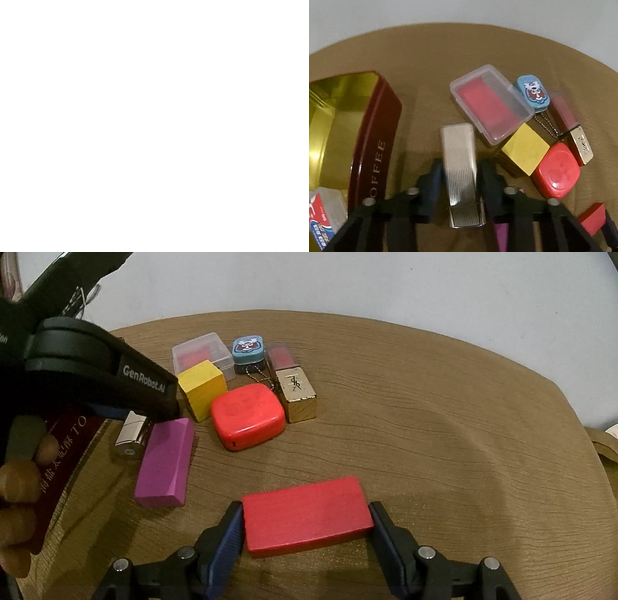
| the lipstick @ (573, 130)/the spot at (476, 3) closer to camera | The lipstick @ (573, 130) |
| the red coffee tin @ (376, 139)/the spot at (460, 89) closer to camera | The red coffee tin @ (376, 139) |
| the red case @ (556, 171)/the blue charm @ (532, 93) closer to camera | The red case |
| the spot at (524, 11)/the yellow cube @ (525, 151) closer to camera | The yellow cube @ (525, 151) |
